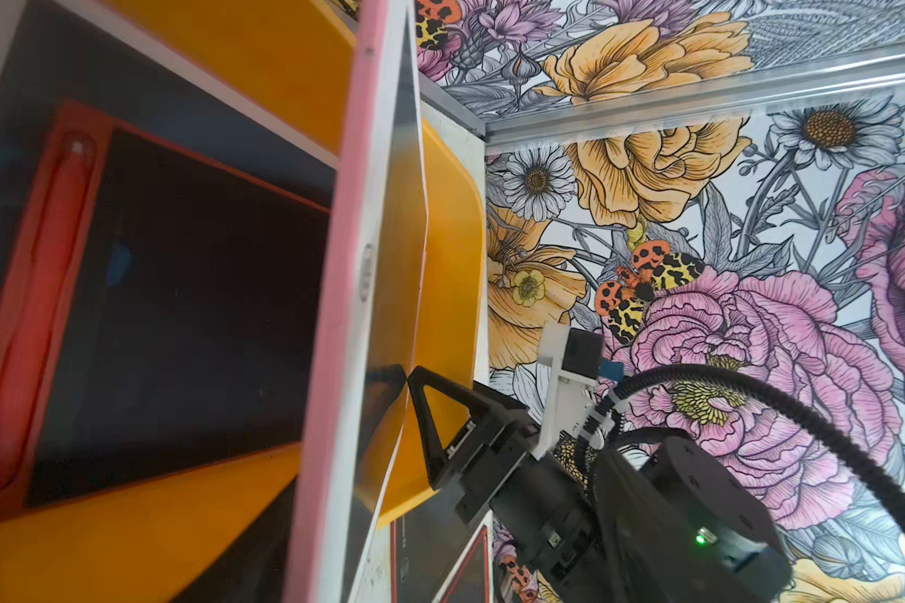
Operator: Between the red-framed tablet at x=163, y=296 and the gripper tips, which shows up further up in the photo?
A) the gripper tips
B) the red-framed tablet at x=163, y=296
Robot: B
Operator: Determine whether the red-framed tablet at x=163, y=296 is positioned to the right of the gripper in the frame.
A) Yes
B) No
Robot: B
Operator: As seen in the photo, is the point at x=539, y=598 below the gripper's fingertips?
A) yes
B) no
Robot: A
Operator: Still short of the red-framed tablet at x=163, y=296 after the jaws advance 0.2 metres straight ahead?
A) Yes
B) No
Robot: B
